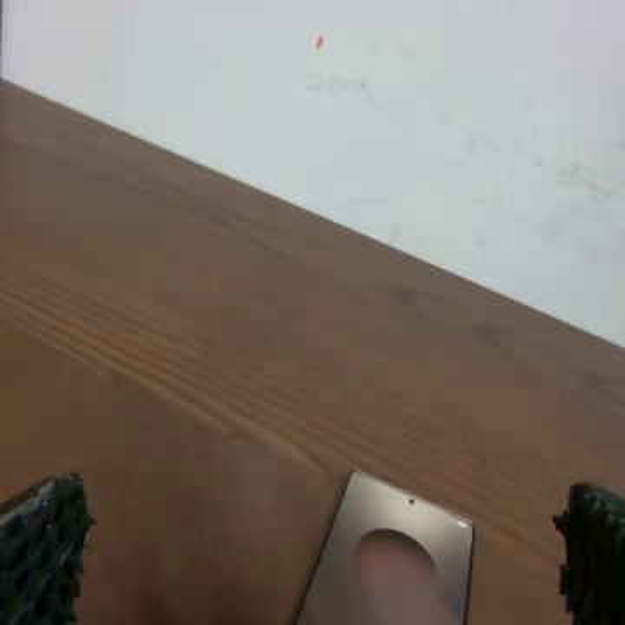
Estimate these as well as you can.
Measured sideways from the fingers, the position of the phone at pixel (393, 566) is 0.029 meters right.
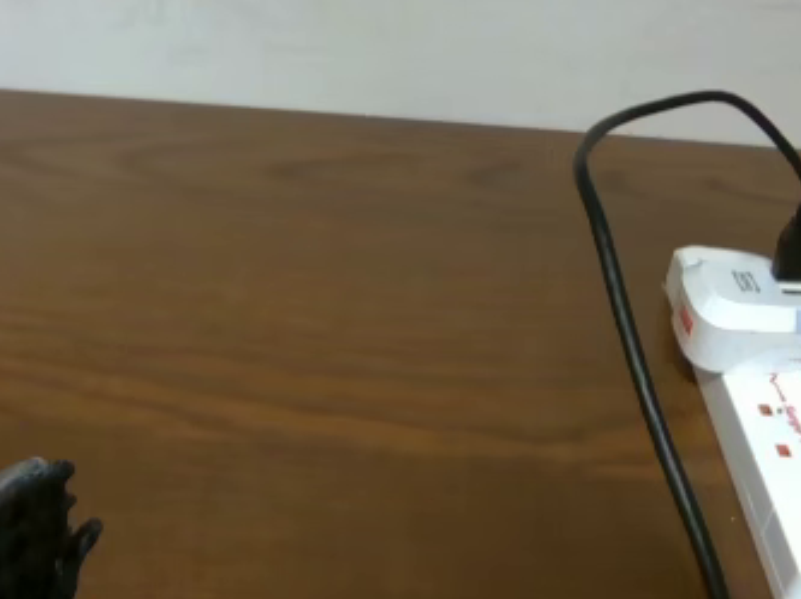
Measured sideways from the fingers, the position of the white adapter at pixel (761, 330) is 0.136 meters right.
